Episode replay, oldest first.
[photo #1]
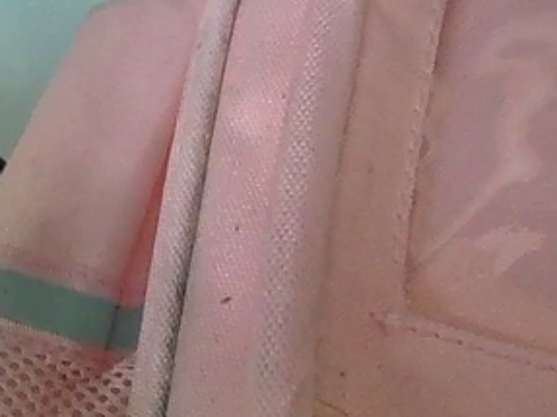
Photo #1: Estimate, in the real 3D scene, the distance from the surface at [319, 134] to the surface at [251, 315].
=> ~3.2cm
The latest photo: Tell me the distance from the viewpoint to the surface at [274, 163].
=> ~12.7cm
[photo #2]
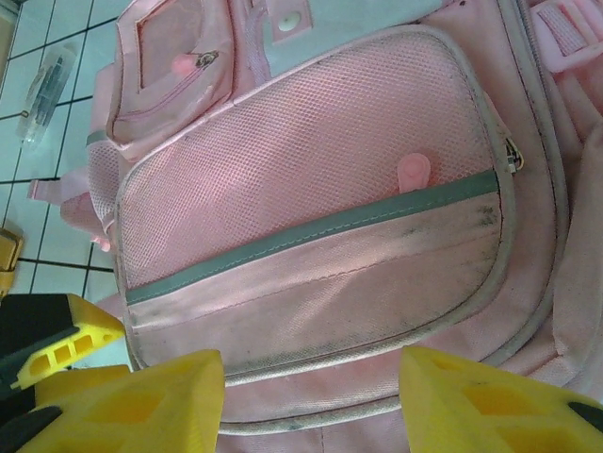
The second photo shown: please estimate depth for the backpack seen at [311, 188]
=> ~18.2cm
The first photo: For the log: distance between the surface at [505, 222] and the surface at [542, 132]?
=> ~2.5cm
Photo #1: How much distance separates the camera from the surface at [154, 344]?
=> ~12.1cm
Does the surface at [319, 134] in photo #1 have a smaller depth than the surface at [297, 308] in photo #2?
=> yes
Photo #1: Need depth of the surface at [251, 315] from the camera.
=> ~11.4cm
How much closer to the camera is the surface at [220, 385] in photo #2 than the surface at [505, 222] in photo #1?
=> 8.3cm
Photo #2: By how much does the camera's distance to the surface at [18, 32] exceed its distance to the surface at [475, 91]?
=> ~41.5cm
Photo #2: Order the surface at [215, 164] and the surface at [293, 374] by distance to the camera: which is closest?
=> the surface at [293, 374]
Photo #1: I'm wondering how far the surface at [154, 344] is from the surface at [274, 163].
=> ~3.5cm
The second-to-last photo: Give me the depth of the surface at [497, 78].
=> ~18.8cm
